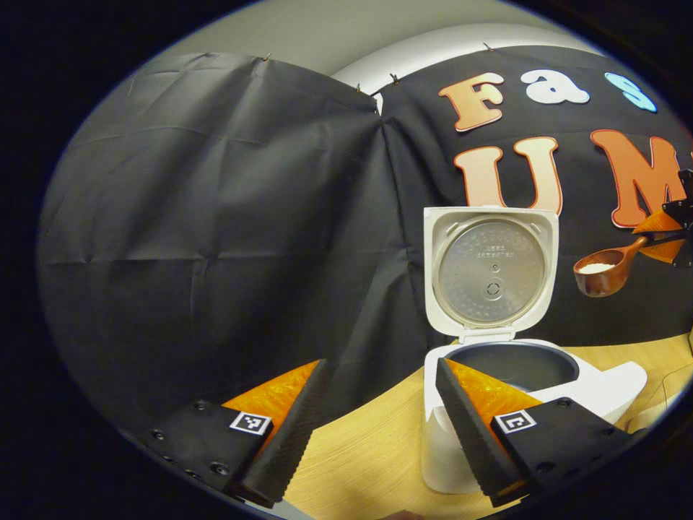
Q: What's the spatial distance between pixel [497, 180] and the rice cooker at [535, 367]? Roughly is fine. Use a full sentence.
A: distance from pixel [497, 180] to the rice cooker at [535, 367] is roughly 57 centimeters
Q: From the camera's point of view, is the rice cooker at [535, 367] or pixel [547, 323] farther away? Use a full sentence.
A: In this photo, of pixel [547, 323] and the rice cooker at [535, 367], the more distant one is pixel [547, 323].
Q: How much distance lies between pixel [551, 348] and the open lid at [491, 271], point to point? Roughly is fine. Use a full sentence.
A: The distance of pixel [551, 348] from the open lid at [491, 271] is about 19 centimeters.
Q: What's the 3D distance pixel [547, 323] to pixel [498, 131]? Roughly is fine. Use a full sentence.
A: A string stretched from pixel [547, 323] to pixel [498, 131] would measure 69 centimeters.
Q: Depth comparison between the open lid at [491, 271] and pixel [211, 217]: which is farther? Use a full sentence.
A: Of the open lid at [491, 271] and pixel [211, 217], the one with the larger depth is pixel [211, 217].
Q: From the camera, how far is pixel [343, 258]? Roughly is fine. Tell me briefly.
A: The camera sees pixel [343, 258] at a depth of 74 centimeters.
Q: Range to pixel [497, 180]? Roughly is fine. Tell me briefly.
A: The distance from the camera to pixel [497, 180] is 54 centimeters.
